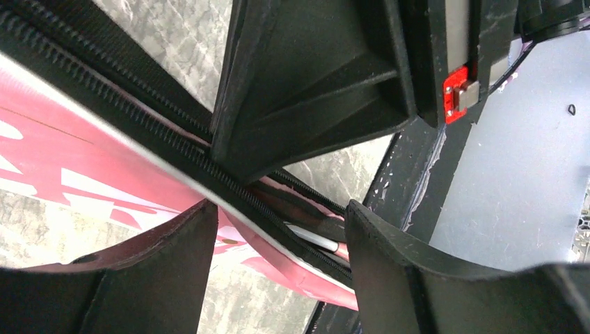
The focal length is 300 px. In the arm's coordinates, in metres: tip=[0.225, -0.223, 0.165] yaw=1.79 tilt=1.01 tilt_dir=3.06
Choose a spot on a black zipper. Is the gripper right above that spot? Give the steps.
Black zipper: pixel (66, 73)
Going straight down, the gripper lands at: (219, 194)
Gap right in the image: about -0.082 m
Gap up in the image: about 0.040 m
Image right, in the arm's axes = (cos(yaw), sin(yaw)) = (cos(1.79), sin(1.79)) = (-0.217, 0.976)
Image up, in the arm's axes = (-sin(yaw), cos(yaw)) = (-0.976, -0.217)
Move = gap right * image right + gap up * image up = -0.082 * (-0.217, 0.976) + 0.040 * (-0.976, -0.217) = (-0.021, -0.089) m
Target = tip + move = (0.225, -0.223) + (-0.021, -0.089) = (0.204, -0.312) m
Length of the move = sqrt((-0.021)^2 + (-0.089)^2) = 0.091 m
Lined up (within 0.02 m)? 0.091 >= 0.02, so no
